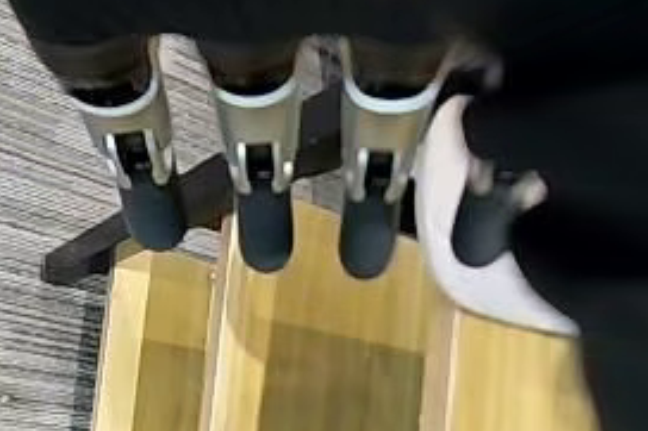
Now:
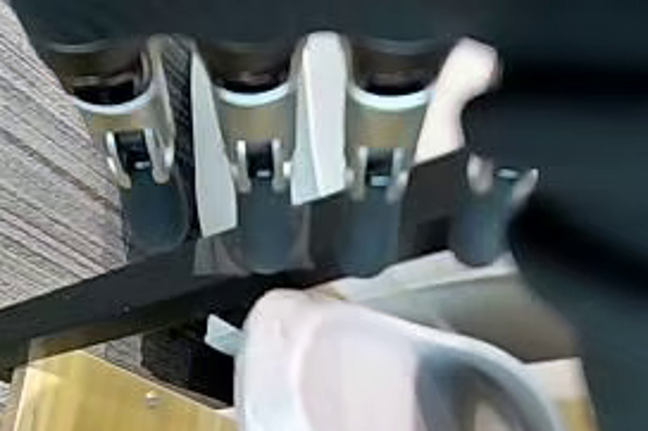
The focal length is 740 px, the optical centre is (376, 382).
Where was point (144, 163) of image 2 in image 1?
on the gripper
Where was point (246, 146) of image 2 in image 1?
on the gripper
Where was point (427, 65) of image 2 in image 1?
on the gripper
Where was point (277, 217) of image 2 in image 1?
on the gripper
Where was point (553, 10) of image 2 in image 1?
on the gripper
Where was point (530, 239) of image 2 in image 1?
on the gripper
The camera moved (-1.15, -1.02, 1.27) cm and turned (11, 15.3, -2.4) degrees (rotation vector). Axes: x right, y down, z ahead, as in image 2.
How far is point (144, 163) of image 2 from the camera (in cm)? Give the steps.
In image 1: it moves with the camera, so can't triangulate
Depth by eye ≈ 14.0 cm
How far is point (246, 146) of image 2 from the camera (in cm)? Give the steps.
In image 1: it moves with the camera, so can't triangulate
Depth by eye ≈ 14.1 cm
